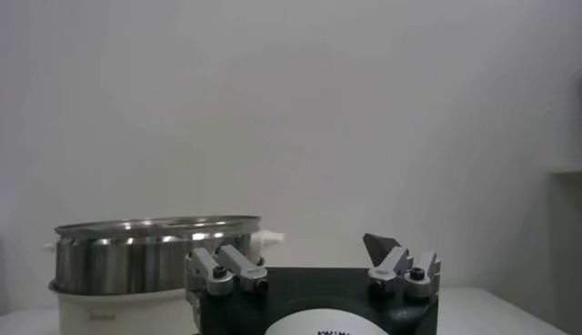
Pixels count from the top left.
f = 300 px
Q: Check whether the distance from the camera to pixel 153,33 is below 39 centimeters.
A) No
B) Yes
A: A
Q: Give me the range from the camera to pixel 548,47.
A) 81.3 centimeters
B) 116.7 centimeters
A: A
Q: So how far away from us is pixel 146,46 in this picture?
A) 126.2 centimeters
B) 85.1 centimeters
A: B
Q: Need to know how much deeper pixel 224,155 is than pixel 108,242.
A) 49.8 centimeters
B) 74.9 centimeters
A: A
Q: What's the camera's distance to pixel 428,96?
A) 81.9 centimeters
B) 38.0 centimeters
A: A
